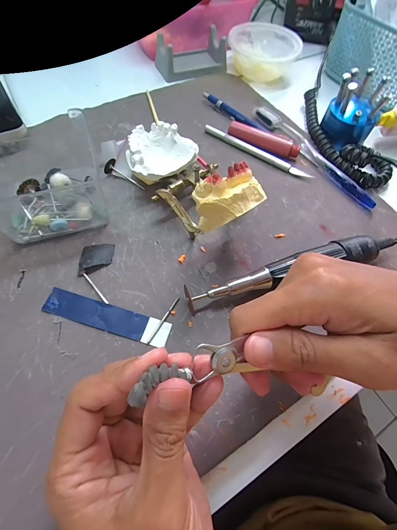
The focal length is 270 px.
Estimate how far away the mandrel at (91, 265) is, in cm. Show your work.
Edge pixels: (110, 243), (104, 303)
True span ≈ 5.1 cm
Span in pixels = √((110 − 104)² + (303 − 243)²) = 60 px
Depth = focal length × true span ÷ span in pixels = 270 × 5.1 ÷ 60 = 22.9 cm
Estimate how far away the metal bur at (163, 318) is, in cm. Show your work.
Edge pixels: (179, 297), (147, 344)
True span ≈ 4.6 cm
Span in pixels = √((179 − 147)² + (344 − 297)²) = 57 px
Depth = focal length × true span ÷ span in pixels = 270 × 4.6 ÷ 57 = 21.8 cm
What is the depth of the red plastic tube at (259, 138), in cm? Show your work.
Edge pixels: (228, 127), (298, 153)
True span ≈ 8.8 cm
Span in pixels = √((298 − 228)² + (153 − 127)²) = 75 px
Depth = focal length × true span ÷ span in pixels = 270 × 8.8 ÷ 75 = 31.7 cm
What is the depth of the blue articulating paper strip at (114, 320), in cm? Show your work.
Edge pixels: (47, 298), (167, 337)
True span ≈ 10.2 cm
Span in pixels = √((167 − 47)² + (337 − 298)²) = 126 px
Depth = focal length × true span ÷ span in pixels = 270 × 10.2 ÷ 126 = 21.9 cm
